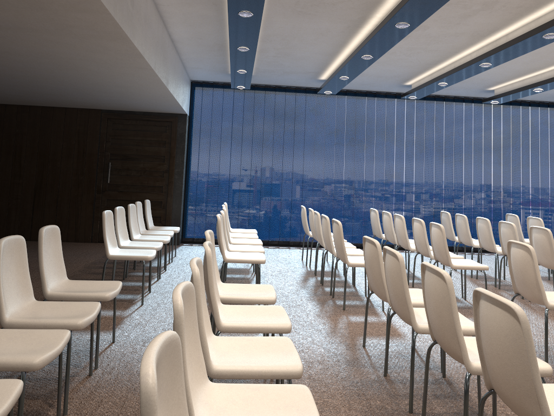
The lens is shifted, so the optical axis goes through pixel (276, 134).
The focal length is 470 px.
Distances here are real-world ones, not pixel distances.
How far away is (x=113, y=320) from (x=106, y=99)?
4733 mm

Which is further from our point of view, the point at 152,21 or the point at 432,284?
the point at 152,21

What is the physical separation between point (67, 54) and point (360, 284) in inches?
174

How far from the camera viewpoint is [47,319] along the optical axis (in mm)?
2638

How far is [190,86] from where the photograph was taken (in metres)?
9.39

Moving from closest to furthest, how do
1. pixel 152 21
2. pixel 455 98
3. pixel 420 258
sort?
pixel 152 21, pixel 420 258, pixel 455 98

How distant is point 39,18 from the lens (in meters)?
3.65

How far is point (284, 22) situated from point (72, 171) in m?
5.34

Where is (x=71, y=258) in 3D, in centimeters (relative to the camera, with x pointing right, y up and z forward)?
(-305, -184, 704)

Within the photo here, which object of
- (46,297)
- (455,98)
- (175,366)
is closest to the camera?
(175,366)

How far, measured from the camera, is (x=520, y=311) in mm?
1709

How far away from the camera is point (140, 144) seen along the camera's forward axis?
8.93 meters

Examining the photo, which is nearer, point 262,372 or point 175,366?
point 175,366

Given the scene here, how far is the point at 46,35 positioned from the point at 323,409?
3609 millimetres

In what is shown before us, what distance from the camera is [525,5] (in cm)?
479

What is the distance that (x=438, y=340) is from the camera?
8.10ft

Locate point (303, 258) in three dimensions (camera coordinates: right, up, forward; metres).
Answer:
(0.44, -2.07, 7.94)

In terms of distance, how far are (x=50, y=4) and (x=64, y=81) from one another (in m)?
3.14

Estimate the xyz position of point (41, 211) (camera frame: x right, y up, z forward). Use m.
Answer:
(-4.27, -1.39, 8.62)

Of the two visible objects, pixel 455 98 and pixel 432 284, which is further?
pixel 455 98

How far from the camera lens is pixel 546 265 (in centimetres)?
535

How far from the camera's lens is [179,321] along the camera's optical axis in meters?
1.57

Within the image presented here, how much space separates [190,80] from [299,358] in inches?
296
